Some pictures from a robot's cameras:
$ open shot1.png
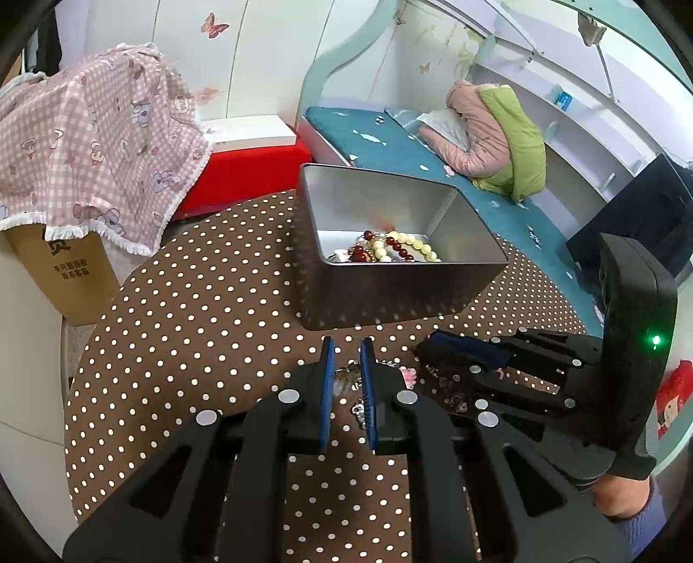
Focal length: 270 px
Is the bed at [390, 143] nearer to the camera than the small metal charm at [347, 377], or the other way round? The small metal charm
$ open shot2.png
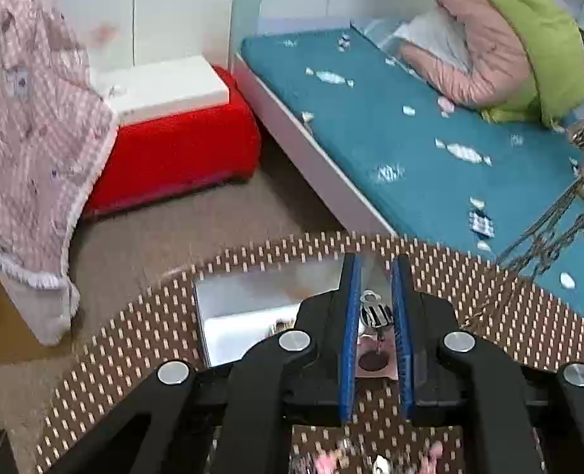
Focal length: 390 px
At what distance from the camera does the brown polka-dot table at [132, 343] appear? 30.5 cm
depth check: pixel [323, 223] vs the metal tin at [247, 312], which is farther Pixel [323, 223]
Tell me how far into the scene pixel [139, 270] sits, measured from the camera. 117.6 cm
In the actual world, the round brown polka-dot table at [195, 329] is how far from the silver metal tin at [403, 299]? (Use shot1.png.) 13.7 cm
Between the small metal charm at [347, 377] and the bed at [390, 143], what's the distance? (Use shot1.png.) 121.2 cm
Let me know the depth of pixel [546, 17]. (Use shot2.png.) 95.5 cm
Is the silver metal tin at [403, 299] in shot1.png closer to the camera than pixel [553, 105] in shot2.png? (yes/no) Yes
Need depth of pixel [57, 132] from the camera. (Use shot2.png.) 90.2 cm
